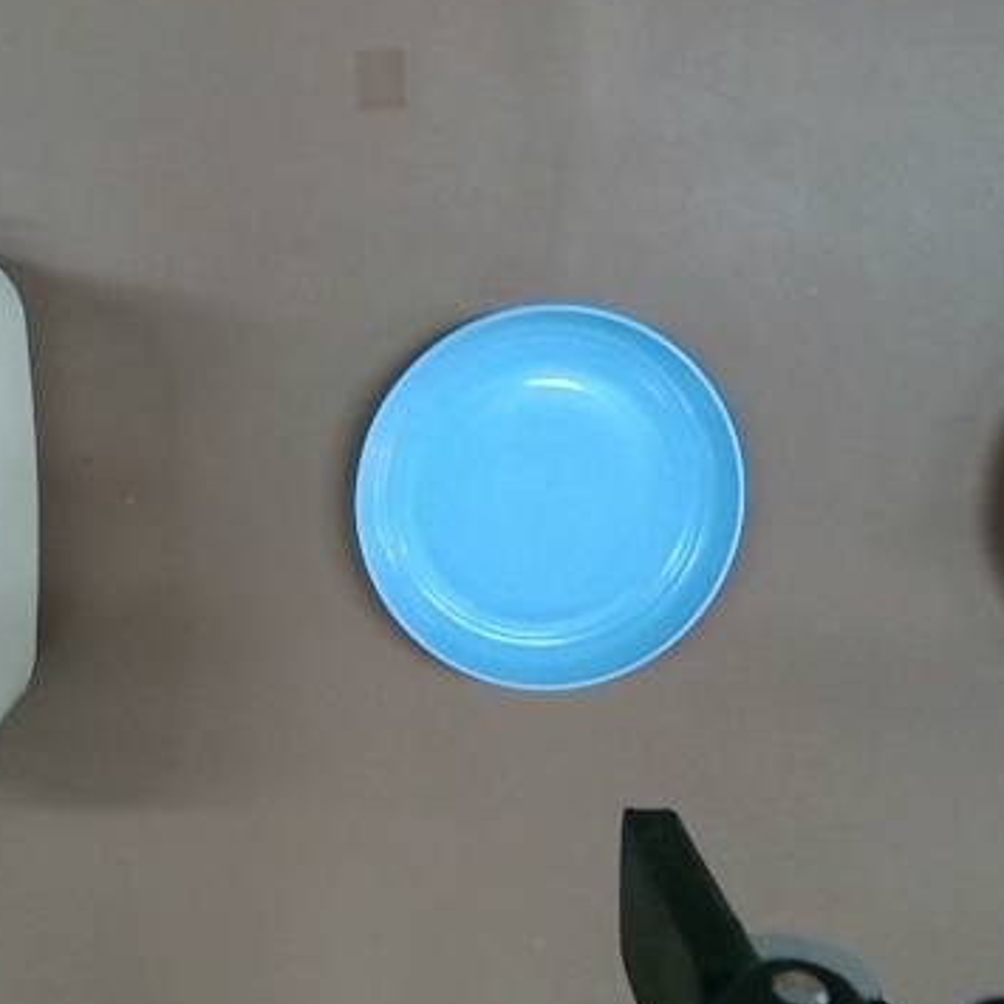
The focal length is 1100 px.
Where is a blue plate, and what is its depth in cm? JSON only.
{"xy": [550, 468], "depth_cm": 56.8}
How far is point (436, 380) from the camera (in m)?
0.553
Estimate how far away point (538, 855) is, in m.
0.602
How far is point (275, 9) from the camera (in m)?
0.541
